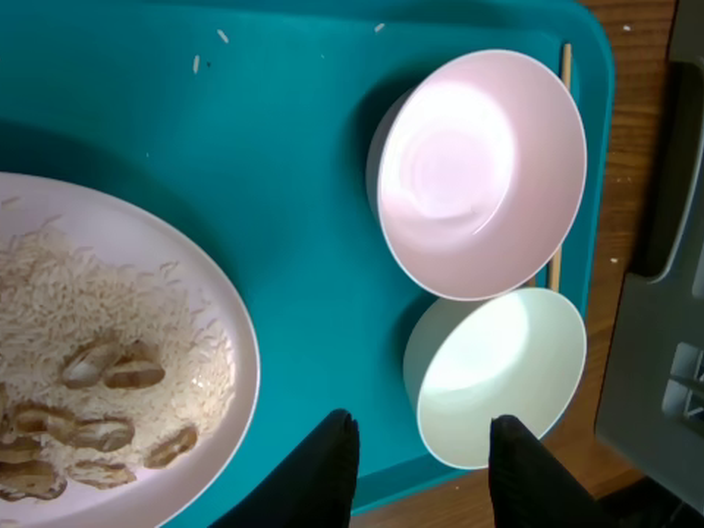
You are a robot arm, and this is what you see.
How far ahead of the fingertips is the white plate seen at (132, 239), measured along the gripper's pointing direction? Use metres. around 0.117 m
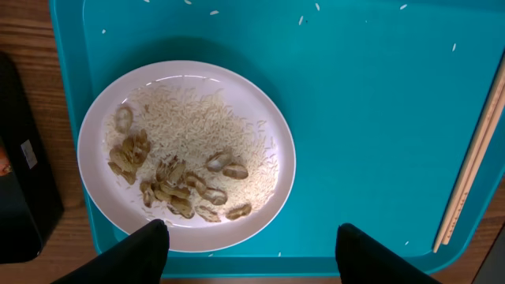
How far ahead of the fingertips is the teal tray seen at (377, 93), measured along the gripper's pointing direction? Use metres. around 0.160 m
